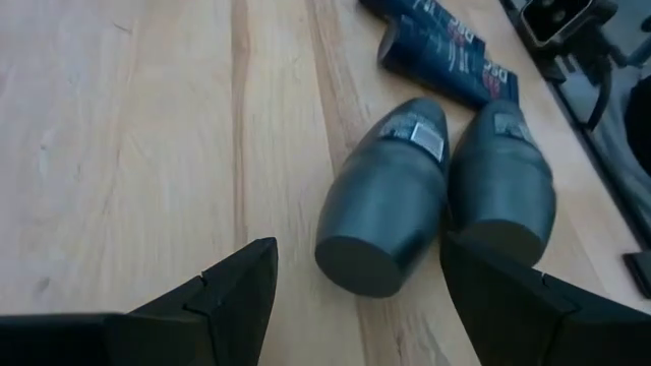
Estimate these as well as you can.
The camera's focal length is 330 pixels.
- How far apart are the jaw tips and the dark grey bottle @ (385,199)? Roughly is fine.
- 2 cm
